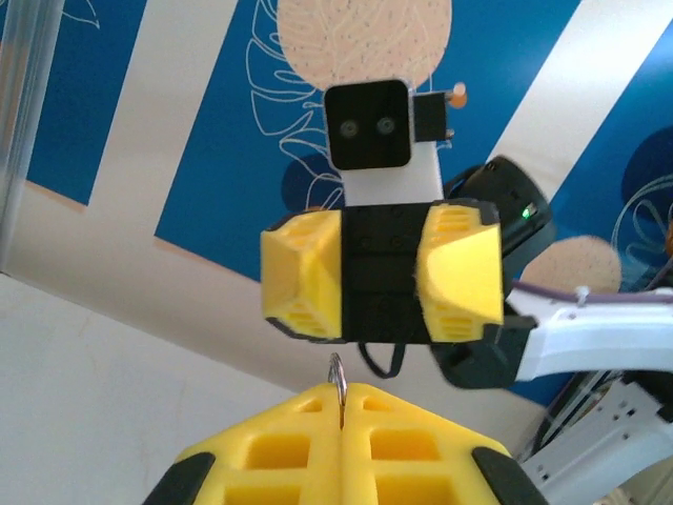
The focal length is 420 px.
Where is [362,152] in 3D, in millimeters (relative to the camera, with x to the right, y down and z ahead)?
(12, -49, 204)

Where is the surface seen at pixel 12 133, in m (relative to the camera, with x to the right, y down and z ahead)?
(-0.473, -0.173, 0.595)

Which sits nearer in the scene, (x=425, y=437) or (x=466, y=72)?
(x=425, y=437)

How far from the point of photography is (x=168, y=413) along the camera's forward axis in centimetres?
53.8

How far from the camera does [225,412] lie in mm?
581

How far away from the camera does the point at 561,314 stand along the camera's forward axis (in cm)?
30.7

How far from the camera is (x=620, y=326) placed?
1.015ft

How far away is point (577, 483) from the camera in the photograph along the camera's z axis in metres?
0.39

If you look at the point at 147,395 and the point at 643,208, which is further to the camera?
the point at 643,208

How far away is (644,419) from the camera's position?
371 millimetres

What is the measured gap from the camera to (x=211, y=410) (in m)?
0.57

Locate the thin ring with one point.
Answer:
[337, 377]

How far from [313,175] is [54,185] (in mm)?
409

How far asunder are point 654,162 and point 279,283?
706 millimetres

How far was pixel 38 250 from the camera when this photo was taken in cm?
67.8

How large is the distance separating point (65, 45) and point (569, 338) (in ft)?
2.33

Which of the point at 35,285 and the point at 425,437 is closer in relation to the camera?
the point at 425,437

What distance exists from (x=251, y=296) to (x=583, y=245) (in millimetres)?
551
